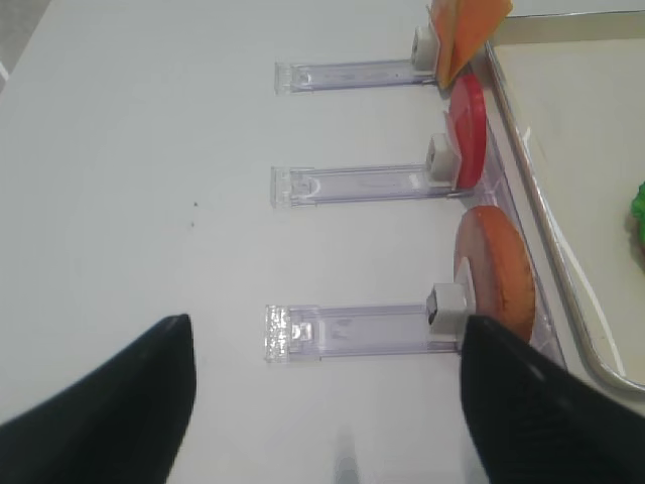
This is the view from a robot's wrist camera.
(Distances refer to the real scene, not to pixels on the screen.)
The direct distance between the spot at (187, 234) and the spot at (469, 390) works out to 30.6 cm.
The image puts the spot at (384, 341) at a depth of 32.5 cm.
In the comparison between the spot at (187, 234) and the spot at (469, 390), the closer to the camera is the spot at (469, 390).
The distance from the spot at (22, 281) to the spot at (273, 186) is 19.9 cm.
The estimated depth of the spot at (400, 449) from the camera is 28.7 cm.
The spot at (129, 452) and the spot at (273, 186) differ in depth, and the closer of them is the spot at (129, 452).
